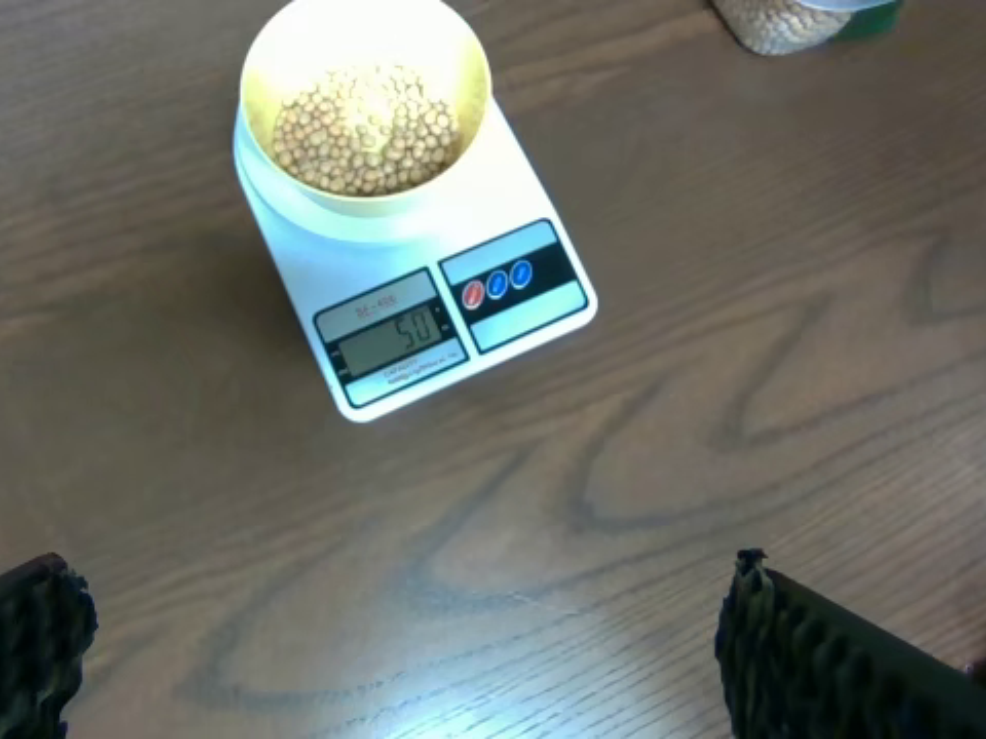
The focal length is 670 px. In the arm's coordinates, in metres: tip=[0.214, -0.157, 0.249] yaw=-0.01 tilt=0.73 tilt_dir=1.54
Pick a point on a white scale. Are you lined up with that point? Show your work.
White scale: pixel (436, 288)
Spot straight below the gripper: (397, 569)
Gap right in the picture ≈ 0.019 m
Gap up in the picture ≈ 0.144 m
Picture right, in the arm's axes = (cos(yaw), sin(yaw)) = (cos(-0.01), sin(-0.01)) = (1.000, -0.010)
Picture up, in the arm's axes = (-sin(yaw), cos(yaw)) = (0.010, 1.000)
Move = gap right * picture right + gap up * picture up = 0.019 * (1.000, -0.010) + 0.144 * (0.010, 1.000) = (0.020, 0.144) m
Target = tip + move = (0.214, -0.157) + (0.020, 0.144) = (0.234, -0.013) m
Distance to move = sqrt(0.020^2 + 0.144^2) = 0.145 m
Lined up (within 0.02 m)? 0.145 >= 0.02, so no
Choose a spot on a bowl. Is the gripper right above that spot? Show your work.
Bowl: pixel (321, 37)
Spot straight below the gripper: (397, 569)
Gap right in the picture ≈ -0.045 m
Gap up in the picture ≈ 0.264 m
Picture right, in the arm's axes = (cos(yaw), sin(yaw)) = (cos(-0.01), sin(-0.01)) = (1.000, -0.010)
Picture up, in the arm's axes = (-sin(yaw), cos(yaw)) = (0.010, 1.000)
Move = gap right * picture right + gap up * picture up = -0.045 * (1.000, -0.010) + 0.264 * (0.010, 1.000) = (-0.042, 0.264) m
Target = tip + move = (0.214, -0.157) + (-0.042, 0.264) = (0.172, 0.107) m
Distance to move = sqrt((-0.042)^2 + 0.264^2) = 0.267 m
Lined up (within 0.02 m)? 0.267 >= 0.02, so no
